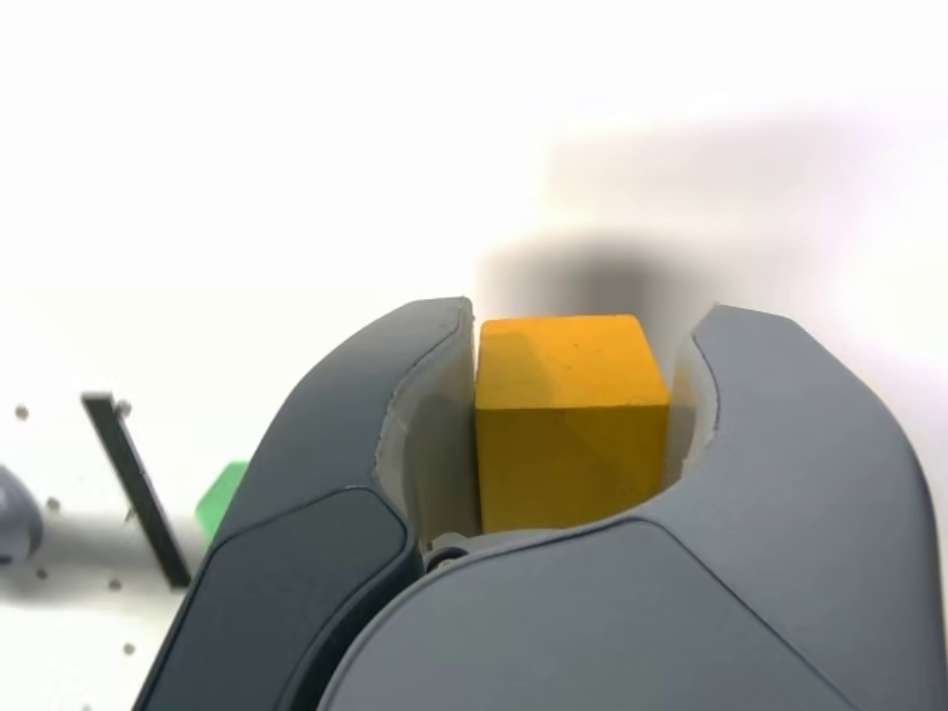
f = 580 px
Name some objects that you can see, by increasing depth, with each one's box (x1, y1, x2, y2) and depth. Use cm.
- green block: [196, 462, 249, 541], 28.6 cm
- black bar: [81, 394, 191, 588], 32.0 cm

